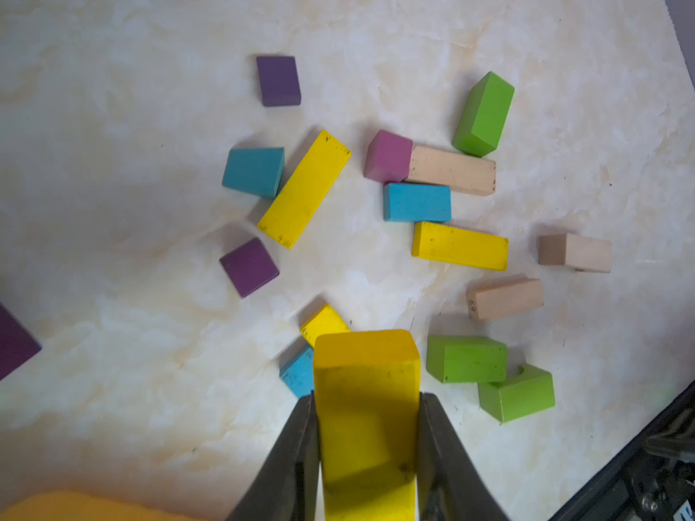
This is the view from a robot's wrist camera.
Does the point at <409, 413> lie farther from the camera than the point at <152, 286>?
no
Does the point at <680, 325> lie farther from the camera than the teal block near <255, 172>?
yes
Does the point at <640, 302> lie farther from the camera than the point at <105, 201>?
yes
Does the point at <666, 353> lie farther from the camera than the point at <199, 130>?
yes
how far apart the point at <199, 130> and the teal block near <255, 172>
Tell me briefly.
The 3D distance between the point at <199, 130> and the teal block near <255, 172> comes to 5.9 centimetres.
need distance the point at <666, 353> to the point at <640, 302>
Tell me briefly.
The estimated distance from the point at <640, 302> to the point at <666, 353> is 7.0 centimetres.
